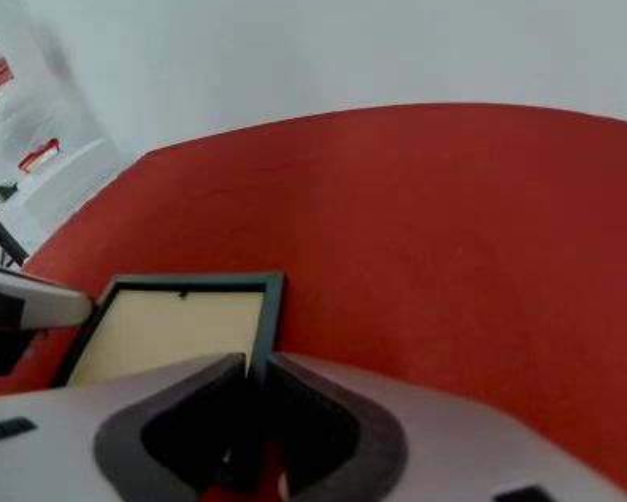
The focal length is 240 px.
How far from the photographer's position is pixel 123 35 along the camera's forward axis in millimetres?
280

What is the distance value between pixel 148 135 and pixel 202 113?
17.6cm

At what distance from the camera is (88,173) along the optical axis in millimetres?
367

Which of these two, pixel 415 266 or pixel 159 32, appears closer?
pixel 415 266

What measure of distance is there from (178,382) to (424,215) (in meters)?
0.189

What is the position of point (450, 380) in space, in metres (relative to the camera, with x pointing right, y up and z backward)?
(0.067, -0.061, -0.106)

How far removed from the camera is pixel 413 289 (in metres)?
0.143

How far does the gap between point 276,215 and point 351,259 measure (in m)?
0.082

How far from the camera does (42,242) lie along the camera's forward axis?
0.300m

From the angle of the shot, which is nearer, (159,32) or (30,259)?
(30,259)

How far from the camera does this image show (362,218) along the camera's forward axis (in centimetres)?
19.2

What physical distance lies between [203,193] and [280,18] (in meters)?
0.321

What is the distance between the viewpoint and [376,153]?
10.37 inches

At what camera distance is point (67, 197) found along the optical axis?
32.3cm

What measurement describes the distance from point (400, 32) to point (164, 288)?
1.539 ft

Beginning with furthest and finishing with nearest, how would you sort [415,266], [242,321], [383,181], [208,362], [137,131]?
1. [137,131]
2. [383,181]
3. [415,266]
4. [242,321]
5. [208,362]

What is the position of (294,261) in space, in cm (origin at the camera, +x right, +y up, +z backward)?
(-1.3, -0.7, -16.9)

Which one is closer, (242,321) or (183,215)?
(242,321)

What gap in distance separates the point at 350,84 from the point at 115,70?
51.5cm

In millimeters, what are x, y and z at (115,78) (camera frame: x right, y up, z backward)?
(-430, 402, -346)

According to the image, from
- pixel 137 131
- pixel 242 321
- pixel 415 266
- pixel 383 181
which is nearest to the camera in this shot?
pixel 242 321

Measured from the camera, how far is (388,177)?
0.227 meters

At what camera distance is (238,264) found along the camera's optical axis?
173 mm
